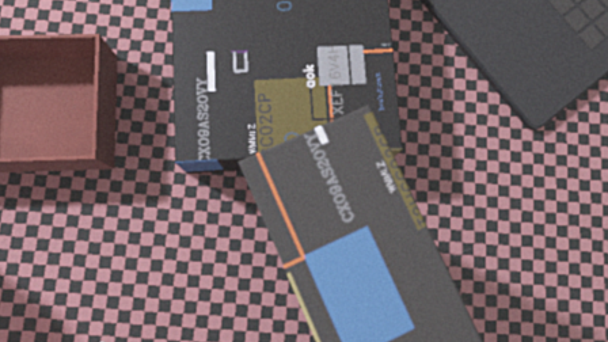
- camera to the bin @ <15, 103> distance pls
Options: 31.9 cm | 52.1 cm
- 52.1 cm
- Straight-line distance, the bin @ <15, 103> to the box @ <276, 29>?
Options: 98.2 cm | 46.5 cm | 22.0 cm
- 22.0 cm
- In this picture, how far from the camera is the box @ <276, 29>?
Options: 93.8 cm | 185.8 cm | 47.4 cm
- 47.4 cm
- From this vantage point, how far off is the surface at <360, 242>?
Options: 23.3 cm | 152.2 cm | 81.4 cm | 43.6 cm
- 23.3 cm
